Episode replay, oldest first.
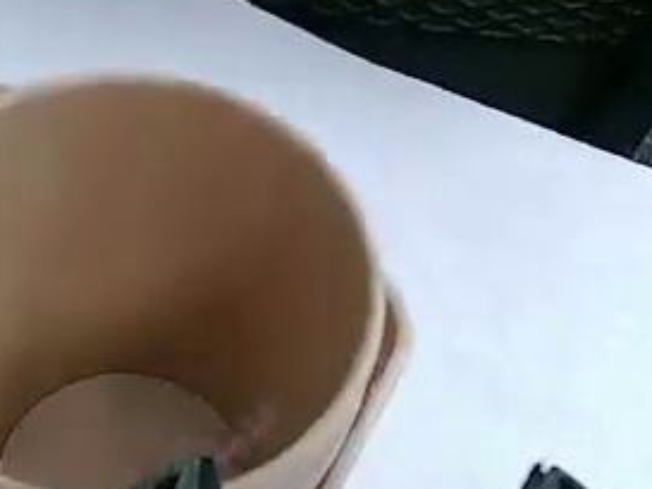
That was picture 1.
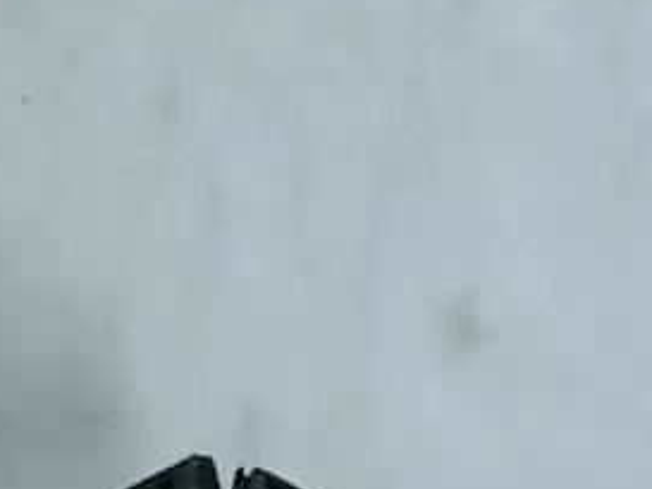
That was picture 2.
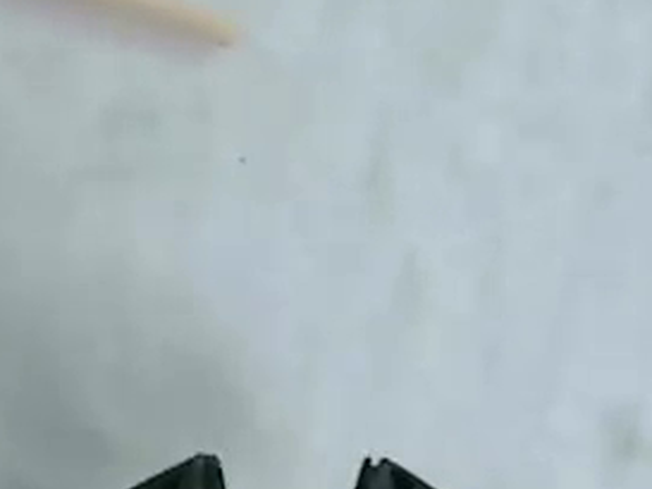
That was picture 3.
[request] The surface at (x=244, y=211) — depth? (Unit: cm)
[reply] The depth is 16.8 centimeters.
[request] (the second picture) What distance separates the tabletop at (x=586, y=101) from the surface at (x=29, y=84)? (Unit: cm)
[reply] I get 8.6 centimeters.
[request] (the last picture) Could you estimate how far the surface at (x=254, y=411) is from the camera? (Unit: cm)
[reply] It's 16.7 centimeters away.
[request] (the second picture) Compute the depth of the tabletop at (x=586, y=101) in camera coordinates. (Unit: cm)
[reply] Estimated at 17.5 centimeters.
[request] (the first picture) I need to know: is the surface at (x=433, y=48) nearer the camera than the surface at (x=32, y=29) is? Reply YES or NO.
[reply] NO.
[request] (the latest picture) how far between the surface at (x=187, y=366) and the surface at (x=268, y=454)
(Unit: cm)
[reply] Around 1.9 centimeters.
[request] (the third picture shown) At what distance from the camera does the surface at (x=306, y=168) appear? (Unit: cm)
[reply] 17.3 centimeters.
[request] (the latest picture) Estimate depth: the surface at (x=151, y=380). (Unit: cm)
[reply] 16.0 centimeters or so.
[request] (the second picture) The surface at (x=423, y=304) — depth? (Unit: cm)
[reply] 16.3 centimeters or so.
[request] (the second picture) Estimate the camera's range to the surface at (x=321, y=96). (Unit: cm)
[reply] Its depth is about 16.0 centimeters.
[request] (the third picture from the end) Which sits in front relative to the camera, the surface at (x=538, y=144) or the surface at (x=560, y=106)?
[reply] Should be the surface at (x=538, y=144).
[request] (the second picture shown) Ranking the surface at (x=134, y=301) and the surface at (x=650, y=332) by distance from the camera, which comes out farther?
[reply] Looks like the surface at (x=650, y=332).
